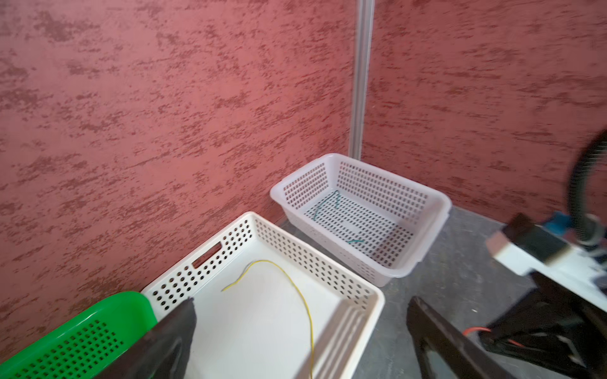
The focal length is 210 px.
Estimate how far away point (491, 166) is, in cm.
56.2
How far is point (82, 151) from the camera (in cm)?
27.0
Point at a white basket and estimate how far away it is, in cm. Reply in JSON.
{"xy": [384, 209], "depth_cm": 58.1}
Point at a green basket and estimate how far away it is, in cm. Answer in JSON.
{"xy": [79, 349], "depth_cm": 32.7}
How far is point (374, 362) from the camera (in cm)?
33.7
